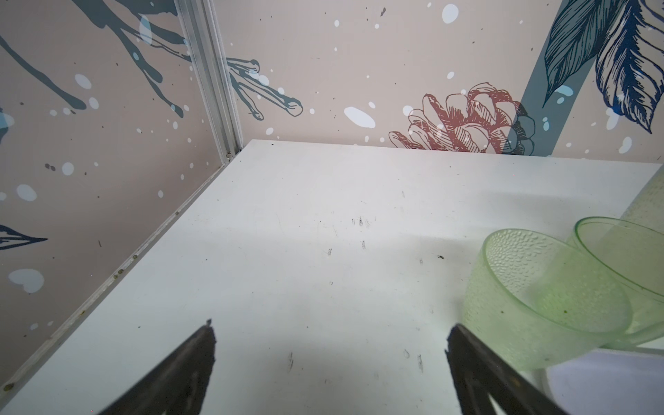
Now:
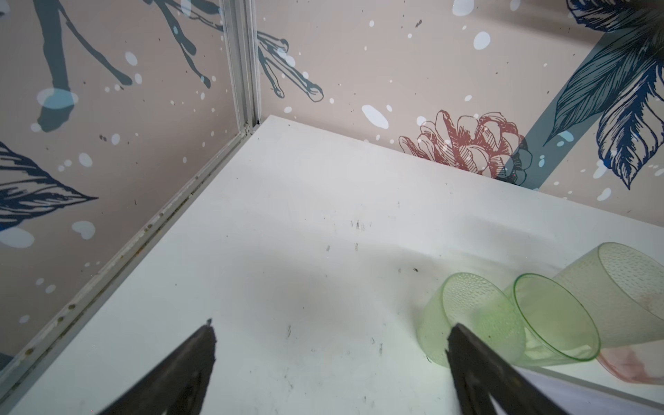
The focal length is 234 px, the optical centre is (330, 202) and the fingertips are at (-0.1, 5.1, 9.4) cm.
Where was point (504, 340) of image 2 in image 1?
[589, 310]
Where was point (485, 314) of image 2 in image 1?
[549, 283]
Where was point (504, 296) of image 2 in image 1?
[569, 248]
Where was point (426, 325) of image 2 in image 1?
[475, 313]
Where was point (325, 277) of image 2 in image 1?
[331, 285]
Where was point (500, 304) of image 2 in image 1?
[567, 261]
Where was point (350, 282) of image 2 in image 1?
[363, 285]
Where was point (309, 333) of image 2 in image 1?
[317, 358]
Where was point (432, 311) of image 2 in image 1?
[481, 288]
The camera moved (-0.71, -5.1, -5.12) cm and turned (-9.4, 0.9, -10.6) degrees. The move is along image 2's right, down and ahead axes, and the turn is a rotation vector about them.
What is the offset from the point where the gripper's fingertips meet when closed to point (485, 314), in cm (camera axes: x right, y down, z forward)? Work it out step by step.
Match in image 1: (549, 283)
Lens distortion: small, but non-square pixels can throw off triangulation
Depth by eye ~ 24.2 cm
Right of the camera ~ 16.0 cm
Down from the camera ~ 10.9 cm
Offset = (right, down, depth) - fingertips = (16.0, 10.9, 24.2) - (-0.1, 5.1, 9.4) = (16.1, 5.8, 14.8) cm
Would the fingertips close on that exact spot? no
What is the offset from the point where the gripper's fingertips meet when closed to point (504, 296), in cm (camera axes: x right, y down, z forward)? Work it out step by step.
Match in image 1: (569, 248)
Lens distortion: small, but non-square pixels can throw off triangulation
Depth by eye ~ 22.3 cm
Right of the camera ~ 16.5 cm
Down from the camera ~ 8.5 cm
Offset = (right, down, depth) - fingertips = (16.5, 8.5, 22.3) - (-0.1, 5.1, 9.4) = (16.6, 3.4, 12.9) cm
Would the fingertips close on that exact spot? no
